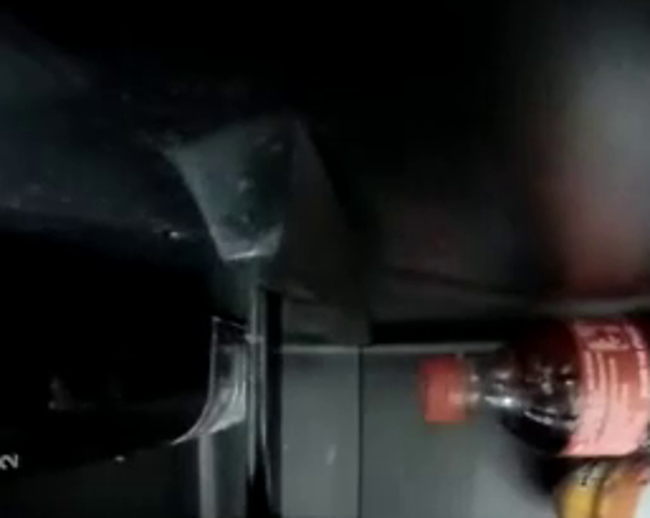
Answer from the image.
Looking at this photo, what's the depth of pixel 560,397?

Roughly 13.5 centimeters from the viewpoint.

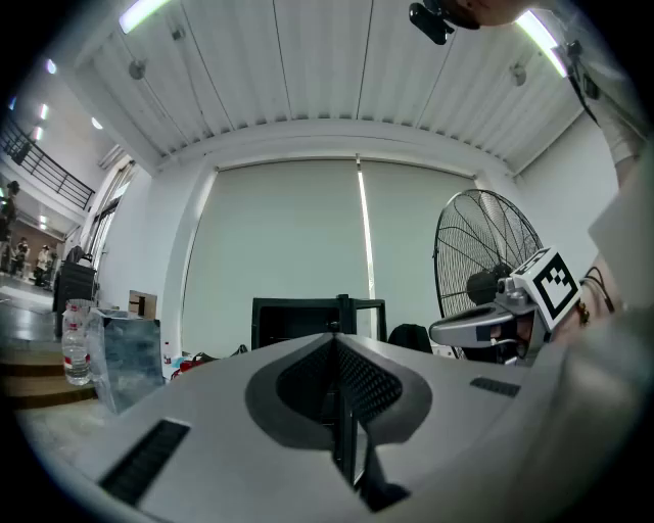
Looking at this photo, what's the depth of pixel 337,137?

Roughly 148.5 centimeters from the viewpoint.

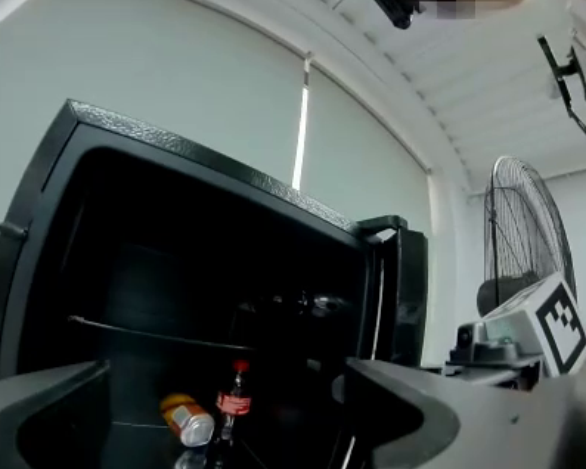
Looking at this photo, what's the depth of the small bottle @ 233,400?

Roughly 30.1 centimeters from the viewpoint.

